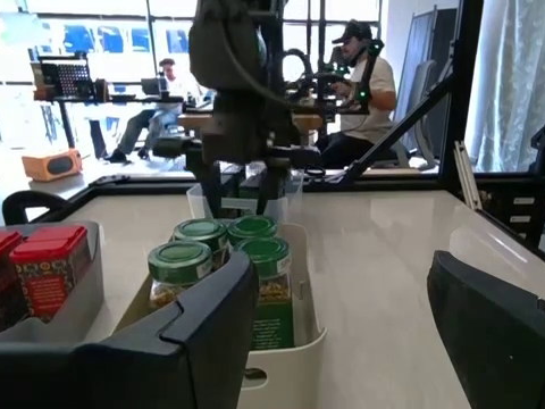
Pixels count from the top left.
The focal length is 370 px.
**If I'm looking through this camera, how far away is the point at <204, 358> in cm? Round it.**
7

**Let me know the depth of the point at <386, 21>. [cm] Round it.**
284

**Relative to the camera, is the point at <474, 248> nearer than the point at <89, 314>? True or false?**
False.

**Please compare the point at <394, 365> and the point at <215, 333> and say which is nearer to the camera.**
point at <215, 333>

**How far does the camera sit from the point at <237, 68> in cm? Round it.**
32

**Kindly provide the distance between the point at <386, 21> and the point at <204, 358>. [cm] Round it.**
327

